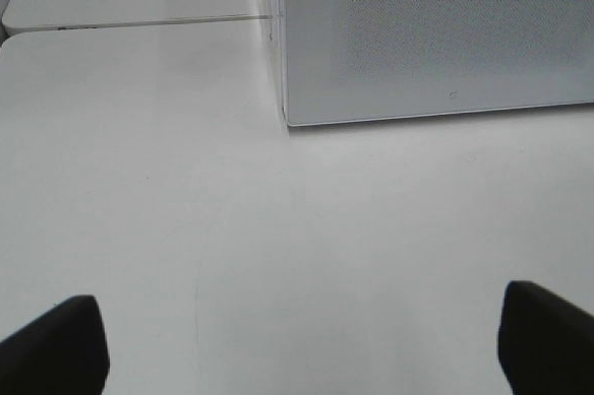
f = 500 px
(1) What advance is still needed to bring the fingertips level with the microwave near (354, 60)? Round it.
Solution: 39 centimetres
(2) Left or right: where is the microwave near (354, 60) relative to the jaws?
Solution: Right
